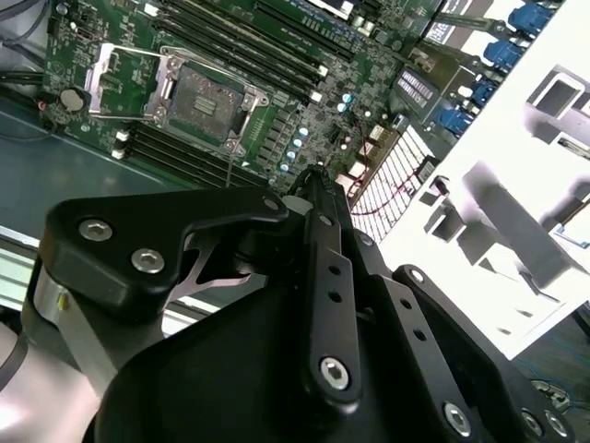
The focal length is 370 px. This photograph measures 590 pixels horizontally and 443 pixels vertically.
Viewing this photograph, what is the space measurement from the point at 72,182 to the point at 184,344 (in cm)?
31.1

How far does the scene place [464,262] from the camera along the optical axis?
44.8 cm

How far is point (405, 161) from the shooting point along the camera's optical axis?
27.4cm

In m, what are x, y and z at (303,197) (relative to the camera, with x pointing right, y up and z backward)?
(0.004, 0.009, -0.155)

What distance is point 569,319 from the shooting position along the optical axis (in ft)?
5.257

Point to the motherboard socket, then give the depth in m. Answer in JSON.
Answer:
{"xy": [204, 97], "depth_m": 0.333}

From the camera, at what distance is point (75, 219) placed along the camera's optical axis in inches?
3.01

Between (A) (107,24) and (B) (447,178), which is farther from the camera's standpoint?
(A) (107,24)

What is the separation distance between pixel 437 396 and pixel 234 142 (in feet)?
1.035

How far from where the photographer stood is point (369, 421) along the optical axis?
0.067 metres

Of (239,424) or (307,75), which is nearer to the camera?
(239,424)

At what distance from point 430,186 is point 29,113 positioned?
0.383 metres

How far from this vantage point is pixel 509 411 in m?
0.080

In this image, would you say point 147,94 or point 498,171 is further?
point 498,171

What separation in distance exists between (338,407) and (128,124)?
34.7 centimetres

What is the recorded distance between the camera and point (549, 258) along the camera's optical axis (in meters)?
0.286

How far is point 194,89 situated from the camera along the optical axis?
12.97 inches

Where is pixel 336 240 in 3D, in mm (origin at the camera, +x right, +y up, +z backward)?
(13, -7, -116)
